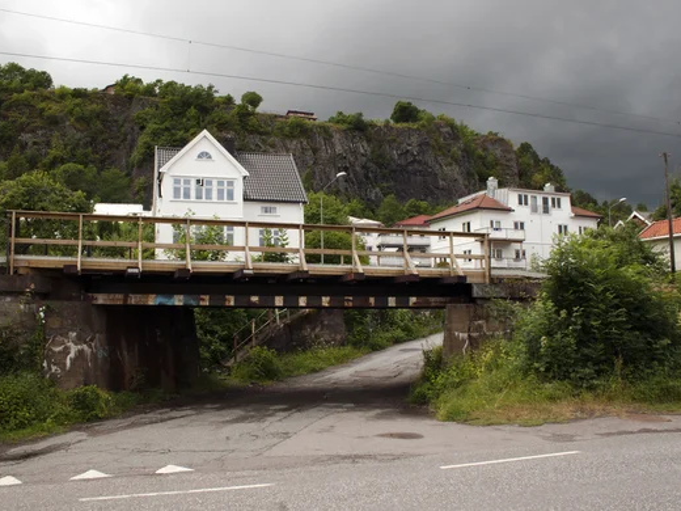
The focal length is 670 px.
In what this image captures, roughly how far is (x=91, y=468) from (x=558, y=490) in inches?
260

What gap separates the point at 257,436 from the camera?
13343 millimetres

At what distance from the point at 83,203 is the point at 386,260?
26322 mm

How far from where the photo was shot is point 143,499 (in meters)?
7.26

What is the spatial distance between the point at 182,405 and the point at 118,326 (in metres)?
3.03

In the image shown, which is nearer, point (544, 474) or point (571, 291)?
point (544, 474)

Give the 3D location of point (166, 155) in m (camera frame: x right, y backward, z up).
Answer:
(-13.43, -51.78, 7.75)

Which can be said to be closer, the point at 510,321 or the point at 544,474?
the point at 544,474

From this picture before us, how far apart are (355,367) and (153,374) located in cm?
1470

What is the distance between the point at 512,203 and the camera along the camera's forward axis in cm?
7851

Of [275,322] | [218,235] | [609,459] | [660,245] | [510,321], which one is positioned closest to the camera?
[609,459]

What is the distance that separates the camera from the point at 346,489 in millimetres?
7587

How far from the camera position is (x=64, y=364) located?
637 inches

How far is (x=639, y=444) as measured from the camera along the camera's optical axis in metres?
10.3

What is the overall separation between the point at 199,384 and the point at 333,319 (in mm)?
15139

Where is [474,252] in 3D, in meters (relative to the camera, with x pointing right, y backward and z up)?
(13.17, -66.57, 0.32)

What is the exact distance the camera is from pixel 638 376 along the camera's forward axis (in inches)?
597

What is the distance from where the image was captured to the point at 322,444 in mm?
11988

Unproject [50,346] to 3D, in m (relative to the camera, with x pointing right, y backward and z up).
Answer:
(-7.02, -16.13, -2.20)

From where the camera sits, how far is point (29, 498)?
7.60 meters

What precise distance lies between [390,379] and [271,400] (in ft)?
27.4

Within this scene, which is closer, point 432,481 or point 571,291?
point 432,481

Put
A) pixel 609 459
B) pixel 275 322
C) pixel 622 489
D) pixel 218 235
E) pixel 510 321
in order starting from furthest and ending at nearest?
1. pixel 275 322
2. pixel 218 235
3. pixel 510 321
4. pixel 609 459
5. pixel 622 489
